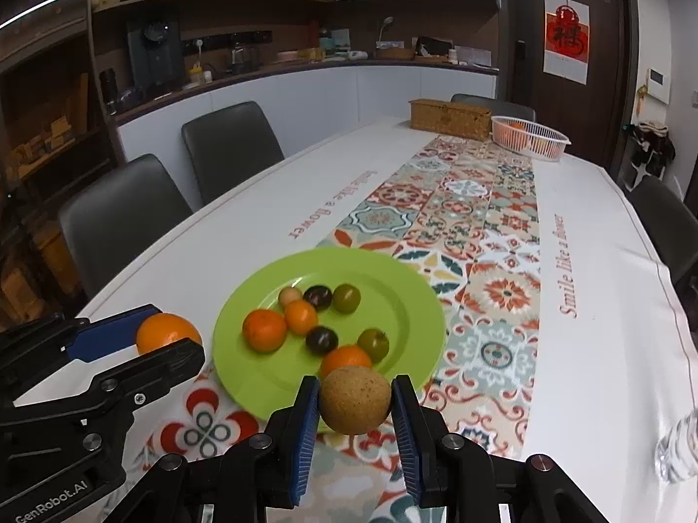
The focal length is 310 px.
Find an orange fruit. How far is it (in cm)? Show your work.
Pixel: (265, 331)
Edges: (264, 309), (264, 353)
Size in the image = 353 − 309 = 44 px
Physical size ≈ 3.9 cm
Depth = focal length × physical size ÷ size in the image = 310 × 3.9 ÷ 44 = 27.5 cm
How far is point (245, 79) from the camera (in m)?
0.935
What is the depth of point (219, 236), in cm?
44.3
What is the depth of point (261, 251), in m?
0.401
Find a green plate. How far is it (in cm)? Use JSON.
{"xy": [399, 303], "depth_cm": 30.1}
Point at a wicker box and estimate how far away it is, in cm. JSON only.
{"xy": [456, 119], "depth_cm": 77.9}
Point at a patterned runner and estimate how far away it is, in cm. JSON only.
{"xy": [456, 215], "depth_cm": 44.2}
